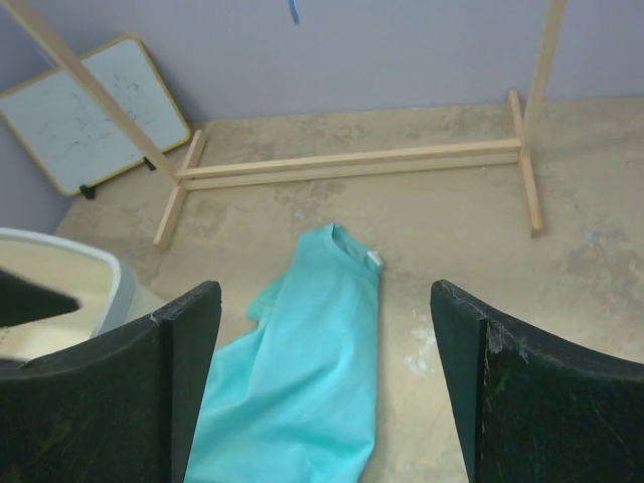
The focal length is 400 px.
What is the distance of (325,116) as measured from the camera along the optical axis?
76.3 centimetres

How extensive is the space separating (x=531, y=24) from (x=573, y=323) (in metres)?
0.414

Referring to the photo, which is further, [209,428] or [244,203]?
[244,203]

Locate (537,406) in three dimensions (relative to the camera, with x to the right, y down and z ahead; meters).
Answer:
(0.040, 0.030, 0.075)

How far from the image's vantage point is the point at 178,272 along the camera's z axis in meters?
0.659

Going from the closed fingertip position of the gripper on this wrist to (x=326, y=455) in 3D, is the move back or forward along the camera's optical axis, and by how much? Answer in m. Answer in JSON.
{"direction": "forward", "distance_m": 0.285}

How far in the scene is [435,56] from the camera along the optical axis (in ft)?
2.050

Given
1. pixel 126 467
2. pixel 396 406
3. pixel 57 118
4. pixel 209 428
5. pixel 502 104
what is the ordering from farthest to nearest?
pixel 57 118
pixel 502 104
pixel 396 406
pixel 209 428
pixel 126 467

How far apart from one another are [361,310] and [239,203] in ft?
1.059

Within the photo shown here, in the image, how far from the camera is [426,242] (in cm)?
56.5

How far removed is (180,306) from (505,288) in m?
0.471

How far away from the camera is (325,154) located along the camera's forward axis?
710 millimetres

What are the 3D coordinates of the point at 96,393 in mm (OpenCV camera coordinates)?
(-42, 26, 70)

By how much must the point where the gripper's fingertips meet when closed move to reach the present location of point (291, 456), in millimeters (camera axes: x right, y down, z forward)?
(-41, 218, 288)

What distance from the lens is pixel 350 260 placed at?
0.543 metres

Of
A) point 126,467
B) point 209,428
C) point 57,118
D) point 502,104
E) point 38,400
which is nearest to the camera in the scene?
point 38,400

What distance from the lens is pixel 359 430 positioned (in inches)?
16.93

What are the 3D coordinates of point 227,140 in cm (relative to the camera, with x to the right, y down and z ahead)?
(-20.6, -21.8, 80.6)

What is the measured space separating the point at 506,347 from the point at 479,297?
17.55 inches

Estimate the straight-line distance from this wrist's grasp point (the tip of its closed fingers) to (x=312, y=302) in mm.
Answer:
363

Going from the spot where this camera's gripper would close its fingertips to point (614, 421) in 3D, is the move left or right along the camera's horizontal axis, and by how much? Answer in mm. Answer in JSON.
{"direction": "right", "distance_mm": 42}

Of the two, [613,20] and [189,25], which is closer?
[613,20]

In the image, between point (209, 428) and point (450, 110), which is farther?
point (450, 110)

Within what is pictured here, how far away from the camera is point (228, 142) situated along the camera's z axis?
2.633 feet

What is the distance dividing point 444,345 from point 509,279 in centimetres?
41.8

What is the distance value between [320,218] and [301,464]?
1.149 ft

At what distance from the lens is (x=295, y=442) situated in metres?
0.443
